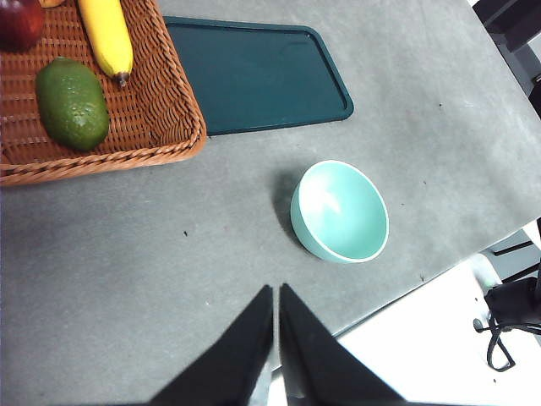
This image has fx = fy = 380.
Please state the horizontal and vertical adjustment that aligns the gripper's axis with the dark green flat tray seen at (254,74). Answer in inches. Shift 1 in left and 2 in up.
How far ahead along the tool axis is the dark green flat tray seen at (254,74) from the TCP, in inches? Close to 17 in.
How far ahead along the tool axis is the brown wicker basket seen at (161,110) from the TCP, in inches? Close to 11 in.
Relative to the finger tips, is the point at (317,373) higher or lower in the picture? The point at (317,373) is lower in the picture.
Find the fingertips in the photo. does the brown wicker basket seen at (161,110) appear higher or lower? The brown wicker basket seen at (161,110) is higher in the photo.
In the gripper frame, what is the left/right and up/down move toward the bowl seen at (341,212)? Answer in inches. Move the gripper 3 in right and 4 in down.
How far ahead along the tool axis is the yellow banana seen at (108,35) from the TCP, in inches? Close to 12 in.
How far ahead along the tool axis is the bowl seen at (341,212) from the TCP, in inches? Close to 14 in.
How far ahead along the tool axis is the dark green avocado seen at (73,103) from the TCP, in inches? Close to 9 in.
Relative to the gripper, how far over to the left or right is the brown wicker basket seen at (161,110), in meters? Probably 0.12 m left.
